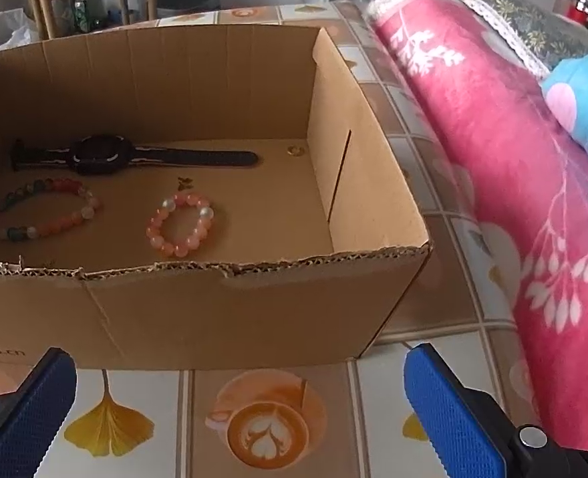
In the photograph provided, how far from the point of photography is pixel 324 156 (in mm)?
304

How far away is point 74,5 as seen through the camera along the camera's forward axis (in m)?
1.246

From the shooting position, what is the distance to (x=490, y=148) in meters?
0.372

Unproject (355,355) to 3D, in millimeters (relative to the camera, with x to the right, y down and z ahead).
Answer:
(35, 65, 226)

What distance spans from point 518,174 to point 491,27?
0.347m

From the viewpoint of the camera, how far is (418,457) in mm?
197

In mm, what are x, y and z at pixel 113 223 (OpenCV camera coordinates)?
(-128, -11, 279)

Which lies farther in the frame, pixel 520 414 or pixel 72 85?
pixel 72 85

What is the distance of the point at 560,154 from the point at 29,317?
43.4 centimetres

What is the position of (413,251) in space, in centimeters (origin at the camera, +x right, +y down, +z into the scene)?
(4.5, 0.4, 15.3)

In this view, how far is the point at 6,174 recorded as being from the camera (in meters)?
0.302

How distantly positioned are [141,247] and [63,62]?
0.513ft

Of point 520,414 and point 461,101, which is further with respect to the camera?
point 461,101

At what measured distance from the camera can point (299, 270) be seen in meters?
0.148

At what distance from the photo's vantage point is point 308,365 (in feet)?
0.746

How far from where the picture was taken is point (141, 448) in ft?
0.593

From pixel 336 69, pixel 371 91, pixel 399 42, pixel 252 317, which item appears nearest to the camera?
pixel 252 317

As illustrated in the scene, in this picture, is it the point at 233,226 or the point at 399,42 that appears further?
the point at 399,42

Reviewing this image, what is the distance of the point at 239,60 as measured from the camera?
28.6cm

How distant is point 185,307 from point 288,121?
0.221 metres

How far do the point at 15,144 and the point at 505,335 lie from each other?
1.389 feet

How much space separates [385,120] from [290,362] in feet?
0.847

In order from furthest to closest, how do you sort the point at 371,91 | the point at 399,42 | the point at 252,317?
the point at 399,42 > the point at 371,91 > the point at 252,317
